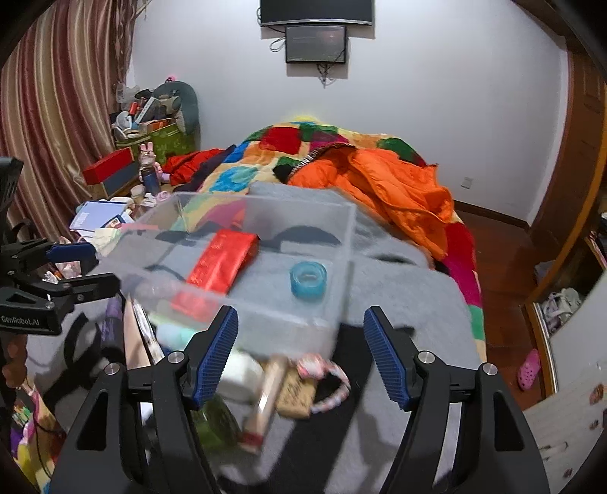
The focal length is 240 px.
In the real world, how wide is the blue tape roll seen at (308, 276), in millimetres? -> 37 mm
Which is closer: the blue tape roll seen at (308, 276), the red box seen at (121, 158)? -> the blue tape roll
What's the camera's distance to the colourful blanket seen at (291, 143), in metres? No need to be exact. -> 0.77 m
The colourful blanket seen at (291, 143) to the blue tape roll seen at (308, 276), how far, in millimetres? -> 667 mm
